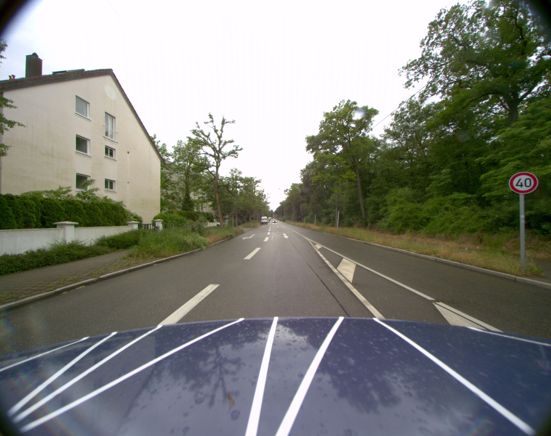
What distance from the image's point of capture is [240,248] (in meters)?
11.0

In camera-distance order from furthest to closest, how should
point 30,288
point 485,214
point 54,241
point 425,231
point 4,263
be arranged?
point 425,231 → point 485,214 → point 54,241 → point 4,263 → point 30,288

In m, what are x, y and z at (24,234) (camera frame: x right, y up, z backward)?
(-8.66, -0.48, -6.65)

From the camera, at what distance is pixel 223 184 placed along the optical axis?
20838 millimetres

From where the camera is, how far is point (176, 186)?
2777 cm

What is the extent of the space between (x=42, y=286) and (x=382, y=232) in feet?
74.9

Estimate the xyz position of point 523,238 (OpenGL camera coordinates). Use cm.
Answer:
(1176, -87, -920)

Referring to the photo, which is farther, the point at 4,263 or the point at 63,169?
the point at 63,169

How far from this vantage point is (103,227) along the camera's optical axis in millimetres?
10062

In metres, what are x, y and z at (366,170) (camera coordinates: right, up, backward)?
(16.89, 9.32, -36.23)

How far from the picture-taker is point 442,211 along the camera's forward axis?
51.0ft

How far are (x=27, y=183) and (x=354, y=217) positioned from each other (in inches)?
1322

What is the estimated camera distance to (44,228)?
7.72 m

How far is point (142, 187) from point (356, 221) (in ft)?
88.5

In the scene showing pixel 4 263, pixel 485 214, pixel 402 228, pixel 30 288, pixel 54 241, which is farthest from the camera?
pixel 402 228

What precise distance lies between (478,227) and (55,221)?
851 inches

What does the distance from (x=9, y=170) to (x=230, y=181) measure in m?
12.7

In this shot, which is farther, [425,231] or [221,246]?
[425,231]

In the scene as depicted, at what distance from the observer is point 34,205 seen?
7498 millimetres

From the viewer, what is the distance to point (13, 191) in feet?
34.0

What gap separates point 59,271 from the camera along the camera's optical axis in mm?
6335

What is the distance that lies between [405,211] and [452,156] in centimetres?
782

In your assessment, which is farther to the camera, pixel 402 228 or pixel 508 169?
pixel 402 228
